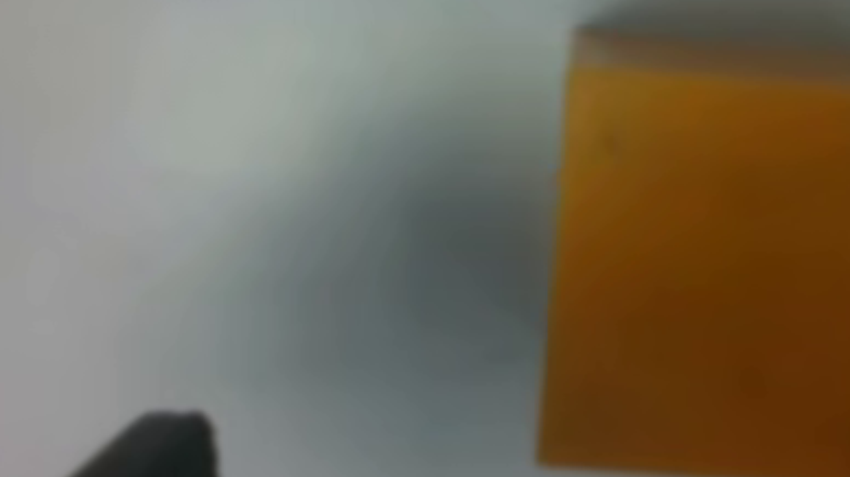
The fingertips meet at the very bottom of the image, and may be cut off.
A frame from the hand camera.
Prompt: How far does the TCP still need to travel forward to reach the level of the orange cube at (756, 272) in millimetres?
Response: 14 mm.

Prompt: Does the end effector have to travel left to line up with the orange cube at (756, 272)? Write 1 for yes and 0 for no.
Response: 0

